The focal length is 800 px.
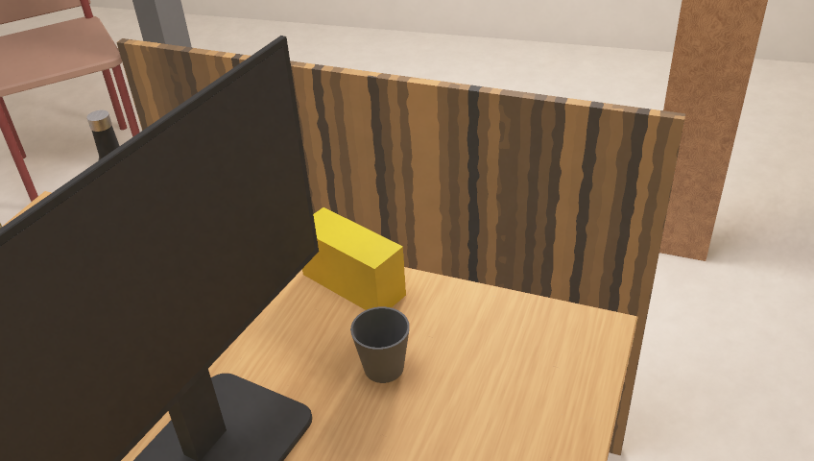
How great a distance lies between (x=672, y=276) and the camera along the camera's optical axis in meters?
2.337

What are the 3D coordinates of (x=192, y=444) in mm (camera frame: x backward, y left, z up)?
(-991, 264, -263)

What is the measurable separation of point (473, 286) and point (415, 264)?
1.575 feet

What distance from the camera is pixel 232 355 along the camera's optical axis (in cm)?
116.8

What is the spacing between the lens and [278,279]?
104.8 centimetres

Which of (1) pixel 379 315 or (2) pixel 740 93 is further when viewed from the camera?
(2) pixel 740 93

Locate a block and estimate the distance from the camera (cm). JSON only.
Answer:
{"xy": [356, 262], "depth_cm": 117.6}

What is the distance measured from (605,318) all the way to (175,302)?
63.3cm

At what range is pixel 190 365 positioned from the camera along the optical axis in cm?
92.6

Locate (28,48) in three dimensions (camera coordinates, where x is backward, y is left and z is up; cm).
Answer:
(-269.1, 126.6, 60.8)

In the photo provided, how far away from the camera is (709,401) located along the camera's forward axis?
1975 millimetres

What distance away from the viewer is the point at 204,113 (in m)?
0.833

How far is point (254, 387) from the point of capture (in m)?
1.105

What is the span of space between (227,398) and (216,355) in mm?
147

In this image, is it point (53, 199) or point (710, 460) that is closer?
point (53, 199)

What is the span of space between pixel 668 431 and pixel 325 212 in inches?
43.75

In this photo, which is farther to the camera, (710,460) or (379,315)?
(710,460)

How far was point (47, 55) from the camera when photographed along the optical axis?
2.642 meters
